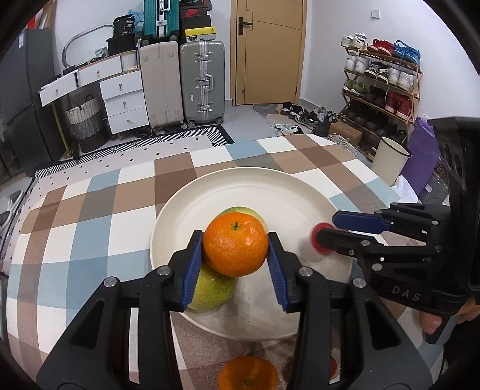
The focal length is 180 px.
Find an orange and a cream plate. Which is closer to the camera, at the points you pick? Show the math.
Orange: at (235, 241), depth ≈ 9.7 cm
Cream plate: at (290, 206), depth ≈ 21.8 cm
Comparison: 9.7 < 21.8
Closer to the camera: orange
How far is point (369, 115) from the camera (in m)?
1.150
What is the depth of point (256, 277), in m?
0.153
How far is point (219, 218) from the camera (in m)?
0.112
